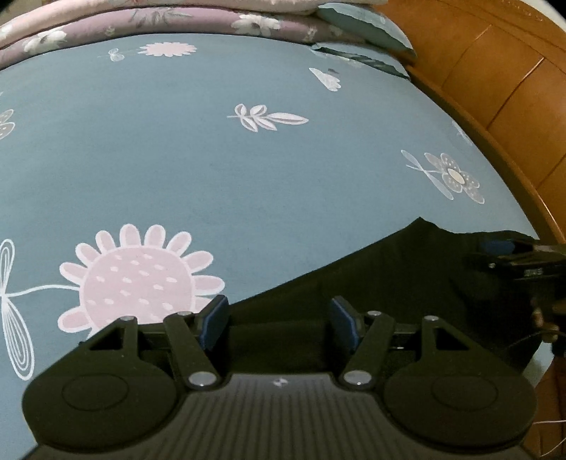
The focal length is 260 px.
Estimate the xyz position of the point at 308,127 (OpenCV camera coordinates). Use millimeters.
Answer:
(44, -169, 380)

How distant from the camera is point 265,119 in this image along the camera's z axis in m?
0.365

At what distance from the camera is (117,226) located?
209 mm

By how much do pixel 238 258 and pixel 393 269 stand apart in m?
0.155

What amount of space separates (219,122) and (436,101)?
34.55 inches

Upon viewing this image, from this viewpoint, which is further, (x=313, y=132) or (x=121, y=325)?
(x=313, y=132)

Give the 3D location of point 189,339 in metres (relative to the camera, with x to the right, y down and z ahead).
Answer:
(-0.031, 0.035, 0.079)

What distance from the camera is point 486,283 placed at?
0.271m

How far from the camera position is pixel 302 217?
271mm

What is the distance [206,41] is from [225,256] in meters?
0.680

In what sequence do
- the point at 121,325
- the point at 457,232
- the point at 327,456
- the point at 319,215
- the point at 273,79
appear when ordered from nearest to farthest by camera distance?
the point at 327,456 → the point at 121,325 → the point at 319,215 → the point at 457,232 → the point at 273,79

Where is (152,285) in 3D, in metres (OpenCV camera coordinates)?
(-0.103, 0.040, 0.191)

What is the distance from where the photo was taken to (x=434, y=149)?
19.35 inches

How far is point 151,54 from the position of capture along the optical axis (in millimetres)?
447

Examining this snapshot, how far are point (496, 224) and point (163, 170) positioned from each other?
59.1 centimetres

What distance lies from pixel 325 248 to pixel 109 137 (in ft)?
0.989

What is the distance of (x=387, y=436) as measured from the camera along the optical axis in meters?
0.038

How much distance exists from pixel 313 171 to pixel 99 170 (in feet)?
0.850

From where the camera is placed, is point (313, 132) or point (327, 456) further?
point (313, 132)

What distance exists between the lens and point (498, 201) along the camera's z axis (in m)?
0.465

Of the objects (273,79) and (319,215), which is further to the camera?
(273,79)

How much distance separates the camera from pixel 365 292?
22.7 centimetres

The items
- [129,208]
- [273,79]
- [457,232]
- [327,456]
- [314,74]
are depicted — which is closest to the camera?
[327,456]
